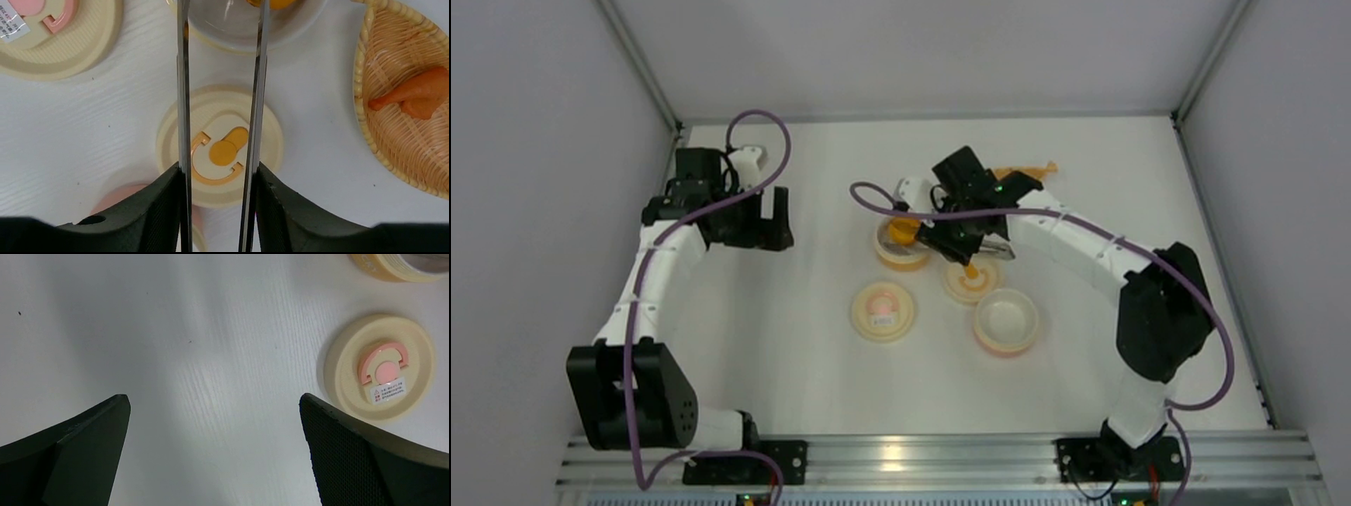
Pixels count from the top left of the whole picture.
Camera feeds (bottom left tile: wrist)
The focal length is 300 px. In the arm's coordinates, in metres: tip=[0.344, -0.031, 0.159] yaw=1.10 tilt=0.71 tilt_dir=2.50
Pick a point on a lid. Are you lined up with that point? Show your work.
Lid: pixel (379, 343)
Going straight down, the gripper lands at: (192, 358)
Offset right in the picture: about 0.186 m
Offset up in the picture: about 0.011 m
Picture right, in the arm's axes = (cos(yaw), sin(yaw)) = (cos(1.10), sin(1.10)) = (0.454, 0.891)
Picture up, in the arm's axes = (-sin(yaw), cos(yaw)) = (-0.891, 0.454)
Move = offset right * picture right + offset up * picture up = 0.186 * (0.454, 0.891) + 0.011 * (-0.891, 0.454) = (0.075, 0.171) m
Goal = tip + move = (0.344, -0.031) + (0.075, 0.171) = (0.419, 0.140) m
Distance to move = sqrt(0.075^2 + 0.171^2) = 0.187 m
Lined up (within 0.02 m)? 0.187 >= 0.02, so no
